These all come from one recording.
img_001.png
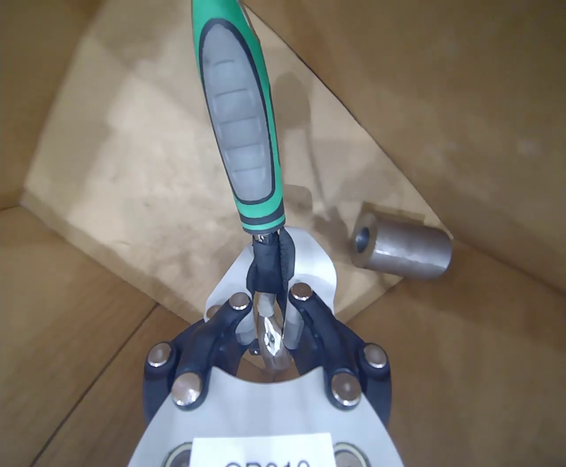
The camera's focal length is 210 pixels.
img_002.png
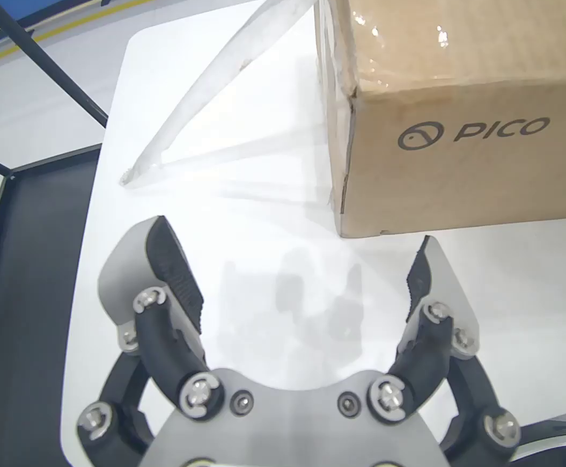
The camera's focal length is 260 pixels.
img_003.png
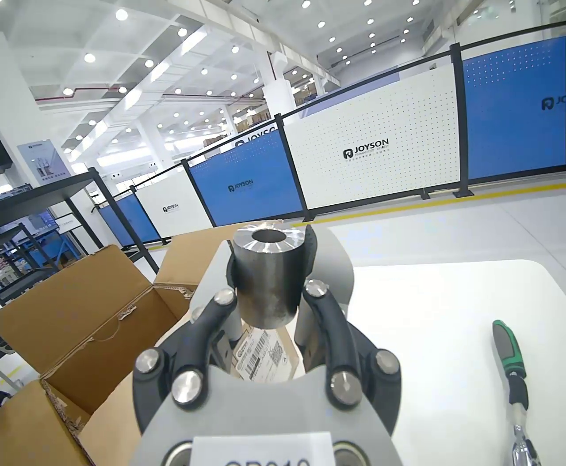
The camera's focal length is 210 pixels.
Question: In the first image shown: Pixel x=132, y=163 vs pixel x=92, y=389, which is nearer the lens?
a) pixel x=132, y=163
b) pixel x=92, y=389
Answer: b

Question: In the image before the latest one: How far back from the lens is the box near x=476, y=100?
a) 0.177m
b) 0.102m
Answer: b

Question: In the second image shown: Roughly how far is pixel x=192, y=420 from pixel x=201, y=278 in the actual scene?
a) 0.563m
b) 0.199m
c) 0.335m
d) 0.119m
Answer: b

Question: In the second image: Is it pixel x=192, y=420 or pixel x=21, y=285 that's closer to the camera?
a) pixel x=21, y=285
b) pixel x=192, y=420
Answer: b

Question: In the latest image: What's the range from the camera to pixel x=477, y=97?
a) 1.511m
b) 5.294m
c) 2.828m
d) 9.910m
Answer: a

